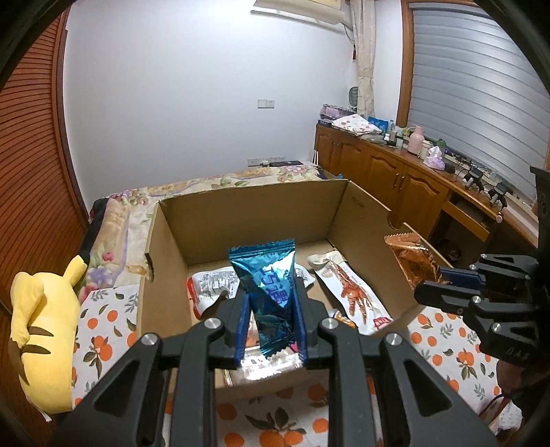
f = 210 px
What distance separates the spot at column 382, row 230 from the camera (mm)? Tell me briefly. It's 279 mm away.
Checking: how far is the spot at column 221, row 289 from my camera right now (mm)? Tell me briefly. Around 254 mm.
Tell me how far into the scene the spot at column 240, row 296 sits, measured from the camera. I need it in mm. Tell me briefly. The depth is 100 mm.
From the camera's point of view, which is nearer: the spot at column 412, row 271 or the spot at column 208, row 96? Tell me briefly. Should be the spot at column 412, row 271.
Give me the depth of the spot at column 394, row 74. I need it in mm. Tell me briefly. 1331 mm.
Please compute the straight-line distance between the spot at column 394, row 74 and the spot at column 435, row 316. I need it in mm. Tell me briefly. Close to 2104 mm.
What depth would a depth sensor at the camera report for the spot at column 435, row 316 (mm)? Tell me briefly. It's about 250 mm away.
